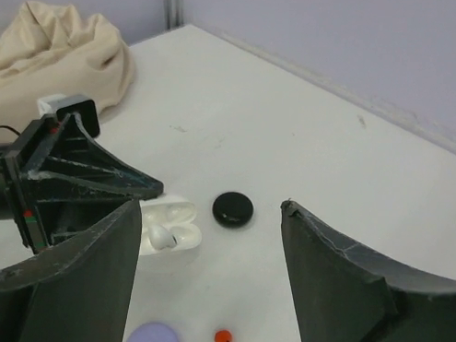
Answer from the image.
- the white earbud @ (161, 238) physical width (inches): 0.6
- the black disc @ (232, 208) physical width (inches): 1.8
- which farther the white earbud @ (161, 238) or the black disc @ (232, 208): black disc
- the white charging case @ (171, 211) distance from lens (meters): 0.233
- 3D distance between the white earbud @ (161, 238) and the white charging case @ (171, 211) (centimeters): 2.0
